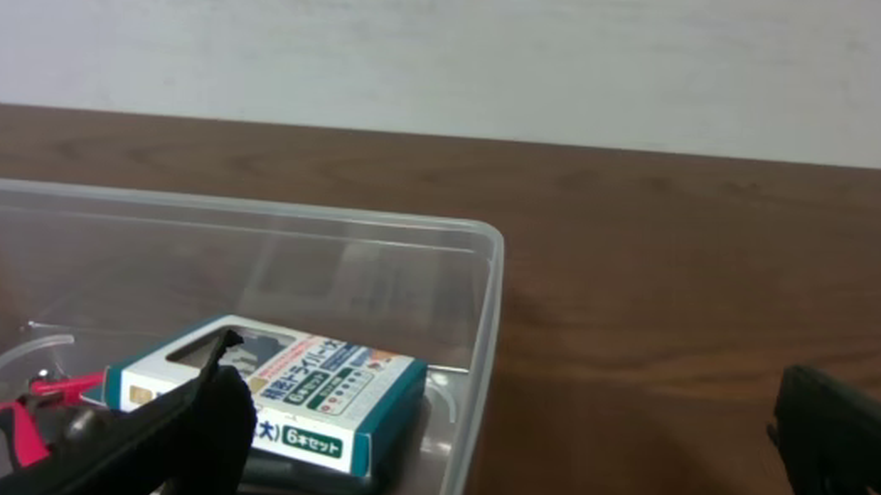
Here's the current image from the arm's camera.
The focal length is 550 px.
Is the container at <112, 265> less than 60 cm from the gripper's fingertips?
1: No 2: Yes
2
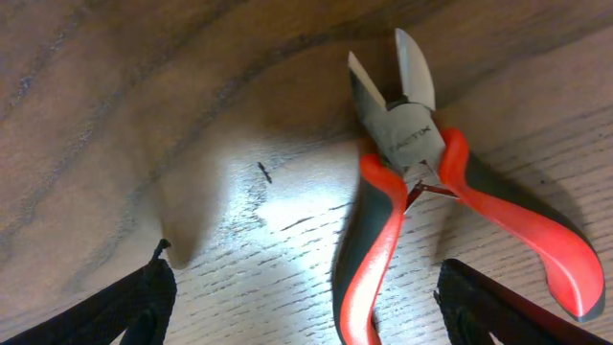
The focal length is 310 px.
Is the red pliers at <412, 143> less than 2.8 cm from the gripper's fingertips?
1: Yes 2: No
2
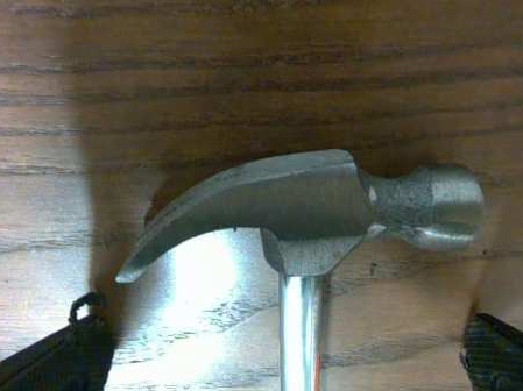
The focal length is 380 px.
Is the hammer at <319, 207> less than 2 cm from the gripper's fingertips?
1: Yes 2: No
2
